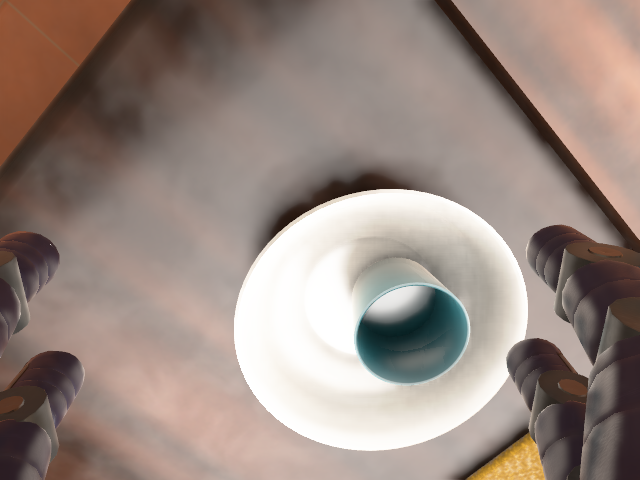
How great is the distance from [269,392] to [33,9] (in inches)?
47.90

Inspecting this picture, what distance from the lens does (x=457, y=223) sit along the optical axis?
26.0cm

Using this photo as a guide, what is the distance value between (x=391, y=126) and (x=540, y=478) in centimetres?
32.1

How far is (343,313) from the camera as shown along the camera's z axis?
31.0cm

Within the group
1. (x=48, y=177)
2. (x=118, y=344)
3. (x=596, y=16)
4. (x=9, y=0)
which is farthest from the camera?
(x=9, y=0)

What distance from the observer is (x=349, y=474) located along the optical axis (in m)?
0.367

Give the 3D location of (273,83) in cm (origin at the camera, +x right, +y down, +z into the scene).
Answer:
(-2.9, -9.7, 26.5)

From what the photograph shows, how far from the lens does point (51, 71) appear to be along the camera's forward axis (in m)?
1.094

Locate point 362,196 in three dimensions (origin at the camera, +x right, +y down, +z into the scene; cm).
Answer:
(2.3, -2.4, 23.3)

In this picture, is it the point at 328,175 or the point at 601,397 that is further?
the point at 328,175

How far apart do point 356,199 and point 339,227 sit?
0.050m

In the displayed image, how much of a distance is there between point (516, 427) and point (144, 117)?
0.373m

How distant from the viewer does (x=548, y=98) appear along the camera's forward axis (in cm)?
25.6

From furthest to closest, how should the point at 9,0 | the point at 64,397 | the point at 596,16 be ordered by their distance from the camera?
the point at 9,0 > the point at 596,16 > the point at 64,397

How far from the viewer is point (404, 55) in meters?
0.264

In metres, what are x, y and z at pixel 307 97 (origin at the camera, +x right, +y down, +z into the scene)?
(-0.008, -0.090, 0.269)

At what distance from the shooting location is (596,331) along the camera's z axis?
3.59 inches

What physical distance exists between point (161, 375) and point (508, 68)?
12.53 inches

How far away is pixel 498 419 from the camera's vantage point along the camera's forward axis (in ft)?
1.168

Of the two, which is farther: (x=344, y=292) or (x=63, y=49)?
(x=63, y=49)

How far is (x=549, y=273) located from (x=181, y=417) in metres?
0.307

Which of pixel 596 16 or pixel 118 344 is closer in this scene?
pixel 596 16

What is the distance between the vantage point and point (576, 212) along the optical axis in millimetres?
301
